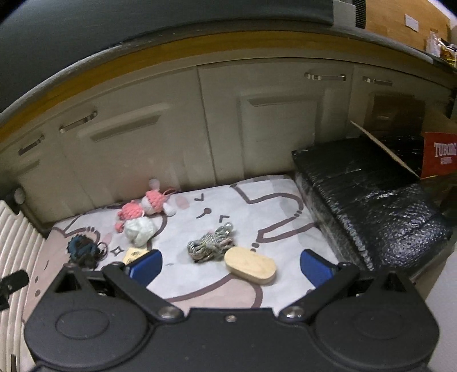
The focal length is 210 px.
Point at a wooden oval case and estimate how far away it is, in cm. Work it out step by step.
Location: (250, 265)
Edges: (244, 279), (255, 252)
Apparent size = sqrt((255 - 244)^2 + (279 - 252)^2) = 29 px
Physical size: about 4.9 cm
Distance = focal length * physical size / apparent size = 210 * 4.9 / 29 = 35.5 cm
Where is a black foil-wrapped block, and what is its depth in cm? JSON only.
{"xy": [368, 206], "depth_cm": 32.4}
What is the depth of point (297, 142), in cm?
48.2
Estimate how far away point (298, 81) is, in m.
0.377
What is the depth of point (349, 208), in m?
0.334
